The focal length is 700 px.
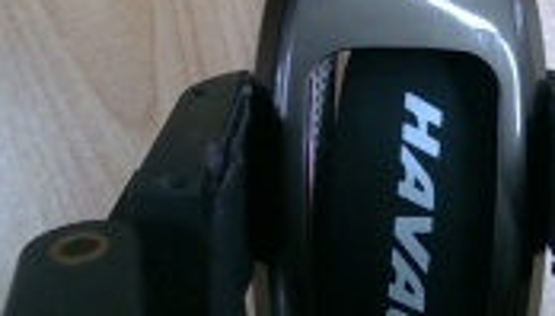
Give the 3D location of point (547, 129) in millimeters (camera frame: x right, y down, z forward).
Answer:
(33, -3, 83)

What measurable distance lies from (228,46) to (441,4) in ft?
0.20

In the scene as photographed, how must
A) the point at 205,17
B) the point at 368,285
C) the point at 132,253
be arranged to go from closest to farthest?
the point at 132,253 < the point at 368,285 < the point at 205,17

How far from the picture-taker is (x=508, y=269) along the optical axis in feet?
0.27

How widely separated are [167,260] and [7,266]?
79mm

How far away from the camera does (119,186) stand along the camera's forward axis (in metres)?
0.14

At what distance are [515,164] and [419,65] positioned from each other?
1.6 centimetres

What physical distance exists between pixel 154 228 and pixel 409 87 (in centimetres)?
3.4

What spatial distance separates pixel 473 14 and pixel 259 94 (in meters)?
0.03

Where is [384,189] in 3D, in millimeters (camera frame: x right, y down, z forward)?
(13, 4, 86)

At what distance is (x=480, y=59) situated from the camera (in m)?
0.08

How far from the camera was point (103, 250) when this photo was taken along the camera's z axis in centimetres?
6.8

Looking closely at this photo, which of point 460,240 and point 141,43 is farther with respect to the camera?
point 141,43

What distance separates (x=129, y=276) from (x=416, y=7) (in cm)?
4.3

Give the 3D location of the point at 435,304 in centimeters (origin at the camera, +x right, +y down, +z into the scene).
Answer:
(2.0, 1.8, 8.6)

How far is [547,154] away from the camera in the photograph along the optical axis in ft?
0.27

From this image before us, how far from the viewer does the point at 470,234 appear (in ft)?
0.28

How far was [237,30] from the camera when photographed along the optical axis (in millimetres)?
134

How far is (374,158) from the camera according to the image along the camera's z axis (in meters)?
0.09

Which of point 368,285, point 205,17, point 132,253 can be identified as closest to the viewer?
point 132,253

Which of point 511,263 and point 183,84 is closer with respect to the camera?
point 511,263

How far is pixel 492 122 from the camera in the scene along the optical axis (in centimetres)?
8.2
